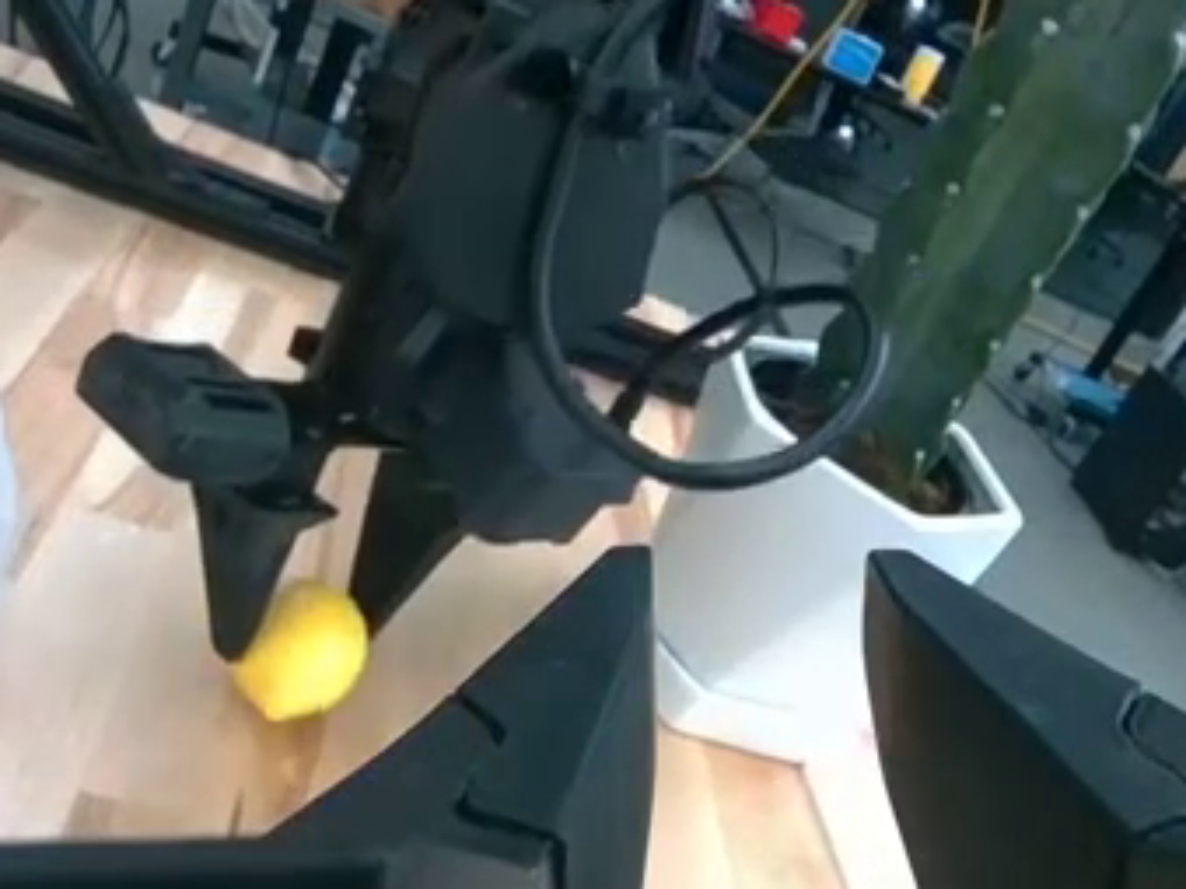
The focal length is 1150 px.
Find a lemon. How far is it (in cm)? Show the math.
Position in the image: (299, 656)
Edge pixels: (251, 707), (355, 603)
Apparent size = √((355 − 251)² + (707 − 603)²) = 147 px
Real size ≈ 4.5 cm
Distance from the camera = focal length × real size / apparent size = 1150 × 4.5 / 147 = 35.2 cm
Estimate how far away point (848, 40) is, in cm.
450.6
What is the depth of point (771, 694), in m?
0.474
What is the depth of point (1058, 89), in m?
0.386
